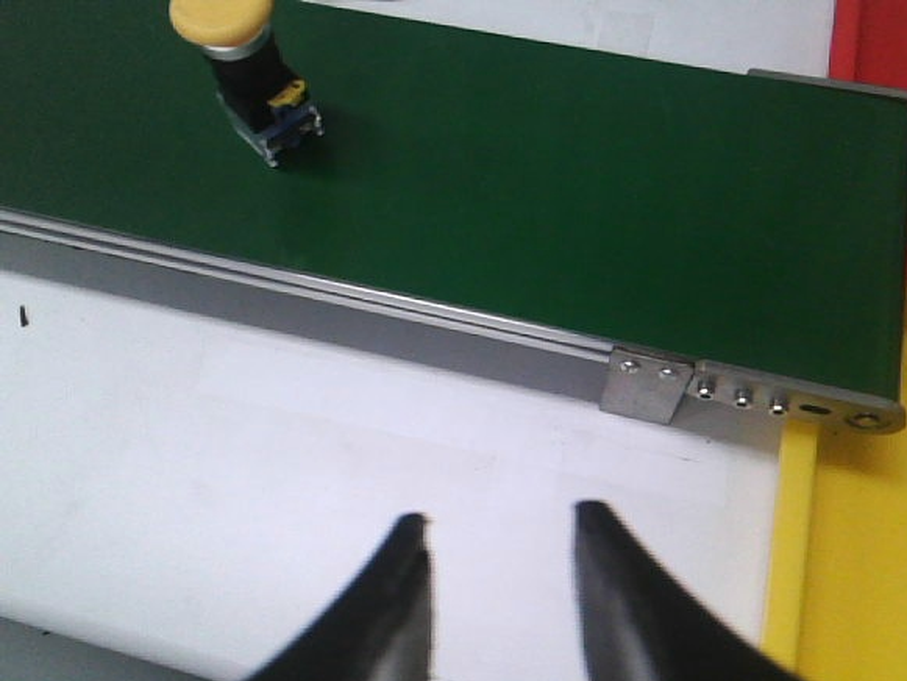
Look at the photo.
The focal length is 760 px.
**Question:** Where does the yellow button near [230, 32] sit, left or right, with respect to the gripper?
**Answer:** left

**Question:** 9 centimeters forward along the gripper axis — would that still leave it short of the yellow button near [230, 32]?
**Answer:** yes

